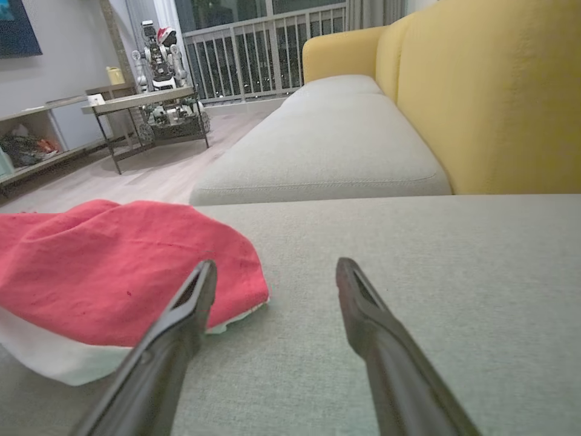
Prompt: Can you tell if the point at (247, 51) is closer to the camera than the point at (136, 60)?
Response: no

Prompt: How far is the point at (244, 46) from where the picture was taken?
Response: roughly 3.12 m

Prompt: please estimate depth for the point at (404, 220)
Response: roughly 0.34 m

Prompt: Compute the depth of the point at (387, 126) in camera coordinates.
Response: roughly 0.80 m

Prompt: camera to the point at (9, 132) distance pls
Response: roughly 1.85 m

